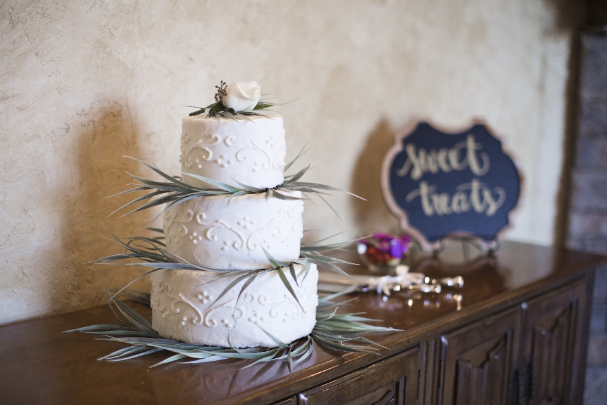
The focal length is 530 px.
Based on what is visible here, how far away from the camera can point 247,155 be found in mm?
1103

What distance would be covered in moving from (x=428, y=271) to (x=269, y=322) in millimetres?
830

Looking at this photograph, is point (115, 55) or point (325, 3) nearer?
point (115, 55)

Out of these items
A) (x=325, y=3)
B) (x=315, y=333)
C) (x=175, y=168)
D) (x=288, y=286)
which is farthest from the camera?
(x=325, y=3)

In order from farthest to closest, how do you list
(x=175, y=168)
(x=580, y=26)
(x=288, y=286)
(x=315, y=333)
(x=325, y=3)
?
(x=580, y=26), (x=325, y=3), (x=175, y=168), (x=315, y=333), (x=288, y=286)

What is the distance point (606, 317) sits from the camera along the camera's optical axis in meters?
2.76

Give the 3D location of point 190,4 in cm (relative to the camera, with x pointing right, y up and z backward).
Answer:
(-32, 55, -148)

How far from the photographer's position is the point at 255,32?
1.63 metres

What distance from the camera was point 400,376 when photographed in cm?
124

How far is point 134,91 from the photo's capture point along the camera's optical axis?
4.64ft

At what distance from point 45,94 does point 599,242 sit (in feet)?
8.76

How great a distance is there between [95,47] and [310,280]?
80cm

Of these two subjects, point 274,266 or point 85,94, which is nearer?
point 274,266

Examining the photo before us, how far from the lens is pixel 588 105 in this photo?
107 inches

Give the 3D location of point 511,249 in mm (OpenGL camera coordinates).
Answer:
(824, -187, -2094)

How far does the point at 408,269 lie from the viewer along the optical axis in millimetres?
1774

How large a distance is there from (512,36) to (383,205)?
1.09 metres

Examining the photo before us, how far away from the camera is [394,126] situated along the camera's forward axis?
2.10 m

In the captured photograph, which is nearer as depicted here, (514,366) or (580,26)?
(514,366)

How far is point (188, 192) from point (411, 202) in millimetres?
1075

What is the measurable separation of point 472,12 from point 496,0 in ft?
0.60

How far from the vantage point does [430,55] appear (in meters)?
2.17

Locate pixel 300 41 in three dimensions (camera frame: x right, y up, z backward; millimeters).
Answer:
(-12, 536, -1757)
